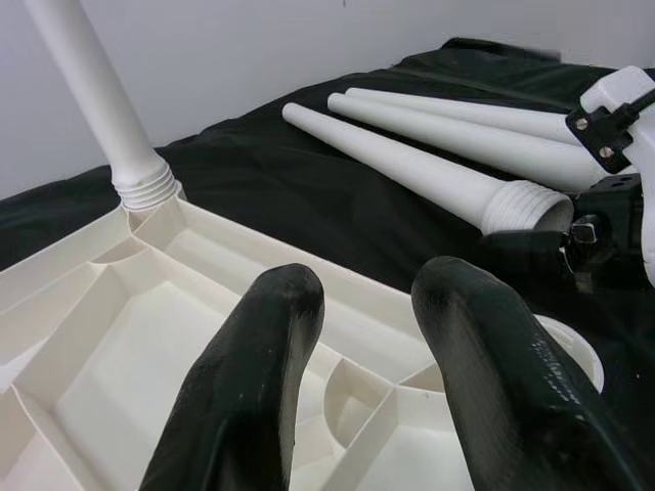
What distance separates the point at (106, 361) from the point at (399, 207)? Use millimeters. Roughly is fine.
Somewhere around 220 millimetres.
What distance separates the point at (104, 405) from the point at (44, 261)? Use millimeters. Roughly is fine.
Somewhere around 124 millimetres.
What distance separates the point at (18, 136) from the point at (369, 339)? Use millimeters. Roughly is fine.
Somewhere around 411 millimetres.
